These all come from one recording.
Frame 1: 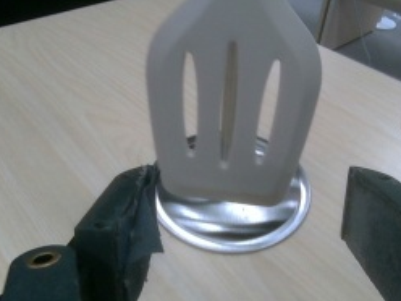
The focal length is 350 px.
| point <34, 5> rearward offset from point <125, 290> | 57.3 centimeters. |
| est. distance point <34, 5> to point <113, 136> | 41.4 centimeters. |
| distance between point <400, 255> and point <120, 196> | 6.4 centimeters. |
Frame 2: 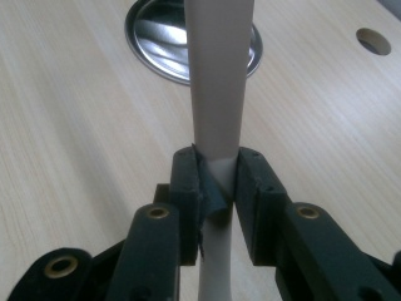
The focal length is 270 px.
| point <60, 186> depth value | 18.9 centimeters. |
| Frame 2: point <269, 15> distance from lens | 33.6 centimeters. |
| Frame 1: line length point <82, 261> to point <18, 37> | 57.3 centimeters. |
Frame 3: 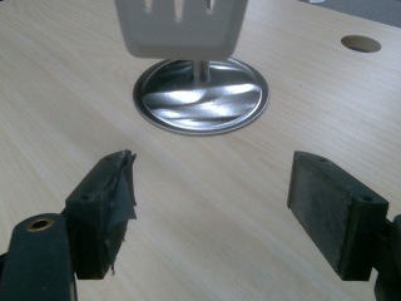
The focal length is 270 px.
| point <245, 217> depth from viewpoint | 20.0 centimeters. |
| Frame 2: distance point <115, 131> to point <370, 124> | 25.3 centimeters. |
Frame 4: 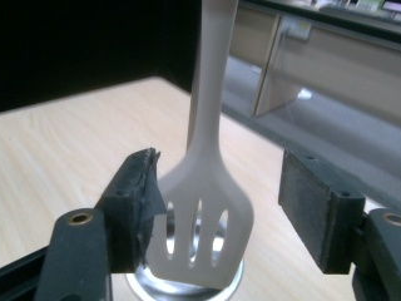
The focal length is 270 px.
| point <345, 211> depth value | 7.1 centimeters. |
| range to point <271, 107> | 209.1 centimeters. |
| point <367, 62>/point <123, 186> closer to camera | Point <123, 186>. |
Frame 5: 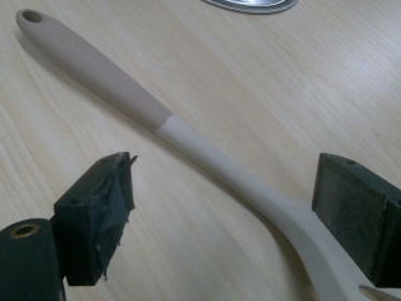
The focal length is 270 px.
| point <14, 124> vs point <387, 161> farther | Point <387, 161>. |
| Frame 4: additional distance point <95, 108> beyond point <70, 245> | 54.4 centimeters. |
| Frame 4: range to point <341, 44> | 146.5 centimeters. |
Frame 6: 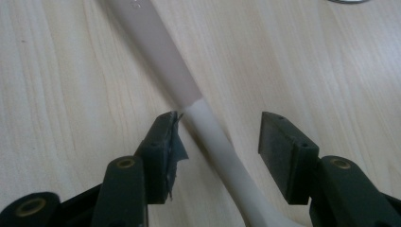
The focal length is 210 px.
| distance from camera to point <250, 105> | 13.8 centimeters. |
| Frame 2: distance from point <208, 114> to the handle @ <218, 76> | 1.3 centimeters. |
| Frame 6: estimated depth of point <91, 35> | 12.4 centimeters. |
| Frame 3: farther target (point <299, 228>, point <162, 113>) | Point <162, 113>. |
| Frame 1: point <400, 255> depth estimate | 7.3 centimeters. |
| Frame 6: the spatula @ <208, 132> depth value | 12.6 centimeters. |
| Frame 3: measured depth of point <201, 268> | 17.5 centimeters. |
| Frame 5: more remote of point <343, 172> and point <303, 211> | Point <303, 211>. |
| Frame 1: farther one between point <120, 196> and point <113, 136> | Point <113, 136>. |
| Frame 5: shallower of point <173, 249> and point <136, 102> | Point <173, 249>. |
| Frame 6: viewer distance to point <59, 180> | 10.6 centimeters. |
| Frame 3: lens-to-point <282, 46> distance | 36.8 centimeters. |
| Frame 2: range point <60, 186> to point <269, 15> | 30.3 centimeters. |
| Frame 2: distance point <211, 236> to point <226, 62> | 6.7 centimeters. |
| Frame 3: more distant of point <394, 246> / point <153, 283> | Point <153, 283>. |
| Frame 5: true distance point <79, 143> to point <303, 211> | 13.0 centimeters. |
